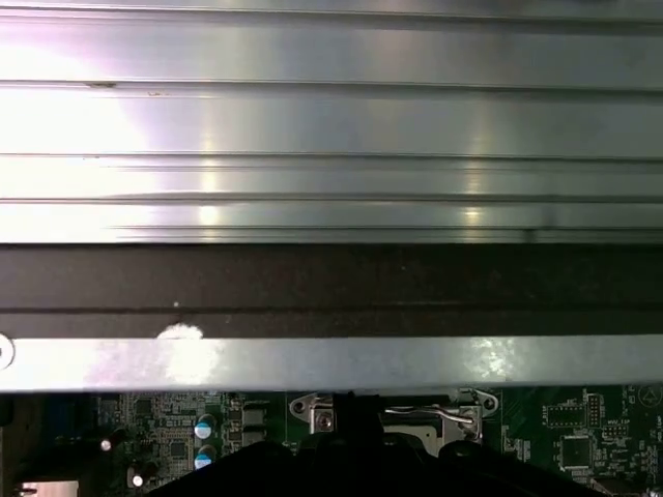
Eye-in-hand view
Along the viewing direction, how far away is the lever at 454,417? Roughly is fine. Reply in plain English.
The image puts the lever at 454,417 at a depth of 196 mm.

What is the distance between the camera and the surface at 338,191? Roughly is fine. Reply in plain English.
Seen from the camera, the surface at 338,191 lies at a depth of 221 mm.

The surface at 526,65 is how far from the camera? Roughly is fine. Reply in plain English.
The camera sees the surface at 526,65 at a depth of 225 mm.

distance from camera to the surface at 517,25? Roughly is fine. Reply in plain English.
Relative to the camera, the surface at 517,25 sits at a depth of 223 mm.

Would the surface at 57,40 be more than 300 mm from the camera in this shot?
no

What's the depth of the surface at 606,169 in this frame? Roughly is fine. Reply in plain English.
The surface at 606,169 sits 223 mm from the camera.

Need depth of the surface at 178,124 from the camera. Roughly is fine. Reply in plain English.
The distance between the lens and the surface at 178,124 is 219 mm.

